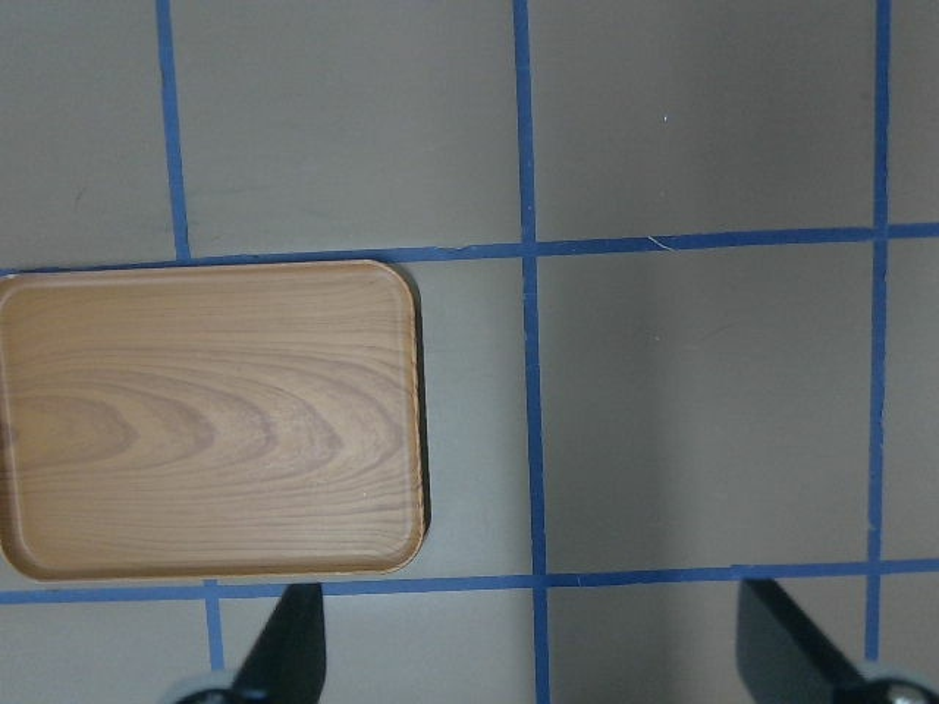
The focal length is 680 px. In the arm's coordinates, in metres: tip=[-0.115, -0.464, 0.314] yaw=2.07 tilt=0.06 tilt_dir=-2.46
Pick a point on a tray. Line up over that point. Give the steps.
Tray: at (210, 421)
Spot straight below the gripper: (499, 410)
Error right in the picture ~ -0.209 m
Error up in the picture ~ -0.005 m
Picture right, in the arm's axes = (cos(yaw), sin(yaw)) = (cos(2.07), sin(2.07)) = (-0.479, 0.878)
Picture up, in the arm's axes = (-sin(yaw), cos(yaw)) = (-0.878, -0.479)
Move = error right * picture right + error up * picture up = -0.209 * (-0.479, 0.878) + (-0.005) * (-0.878, -0.479) = (0.105, -0.181) m
Goal = tip + move = (-0.115, -0.464) + (0.105, -0.181) = (-0.010, -0.645) m
Distance to move = sqrt(0.105**2 + (-0.181)**2) = 0.209 m
Lined up before moving (within 0.02 m)? 0.209 >= 0.02, so no
